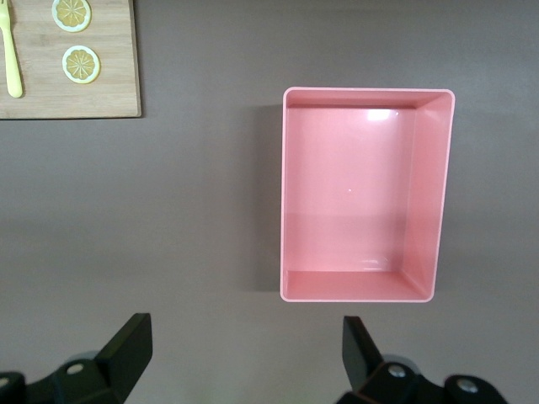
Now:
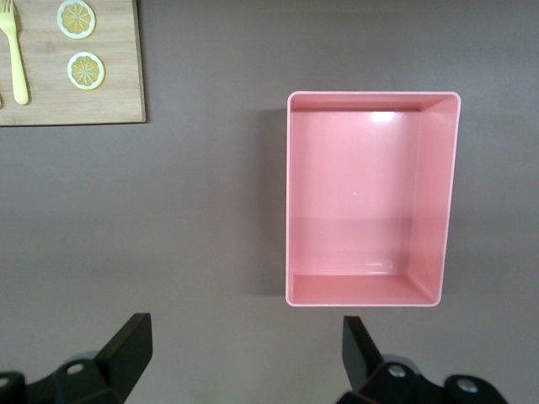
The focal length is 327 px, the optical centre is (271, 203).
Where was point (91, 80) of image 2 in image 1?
[86, 74]
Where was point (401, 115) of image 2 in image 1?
[396, 113]
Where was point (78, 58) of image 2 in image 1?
[73, 51]
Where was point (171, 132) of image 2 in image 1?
[167, 127]
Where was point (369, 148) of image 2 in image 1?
[364, 145]
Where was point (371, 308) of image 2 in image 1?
[365, 304]
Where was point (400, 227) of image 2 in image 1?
[394, 224]
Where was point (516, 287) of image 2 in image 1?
[508, 284]
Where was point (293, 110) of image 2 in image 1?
[289, 106]
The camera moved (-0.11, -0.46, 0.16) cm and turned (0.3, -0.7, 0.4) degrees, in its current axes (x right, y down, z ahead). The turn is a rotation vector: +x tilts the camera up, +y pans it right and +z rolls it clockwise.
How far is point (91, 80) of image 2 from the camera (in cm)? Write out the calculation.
Match in image 1: (86, 74)
Lens distortion: small
Without the rotation = (86, 74) rotated by (-0.3, 0.7, -0.4) degrees = (91, 78)
Parallax in y = 78 - 80 = -2 px, too small to triangulate
Depth: about 53.4 cm
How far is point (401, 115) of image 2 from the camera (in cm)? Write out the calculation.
Match in image 1: (396, 113)
Lens distortion: small
Without the rotation = (396, 113) rotated by (-0.3, 0.7, -0.4) degrees = (400, 114)
Parallax in x = 400 - 401 = -1 px, too small to triangulate
Depth: about 54.9 cm
